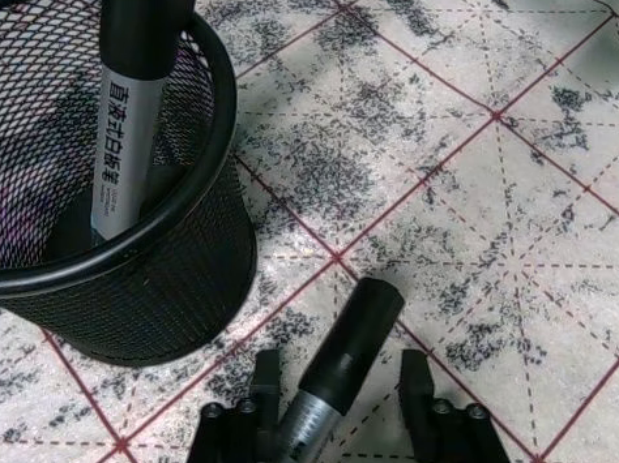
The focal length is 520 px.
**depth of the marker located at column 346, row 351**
It's roughly 170 millimetres from the lens.

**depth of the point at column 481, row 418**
It's roughly 137 millimetres from the lens.

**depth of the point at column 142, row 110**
It's roughly 133 millimetres from the lens.

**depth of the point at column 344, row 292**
It's roughly 199 millimetres from the lens.

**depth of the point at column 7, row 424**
It's roughly 178 millimetres from the lens.

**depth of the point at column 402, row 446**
It's roughly 177 millimetres from the lens.

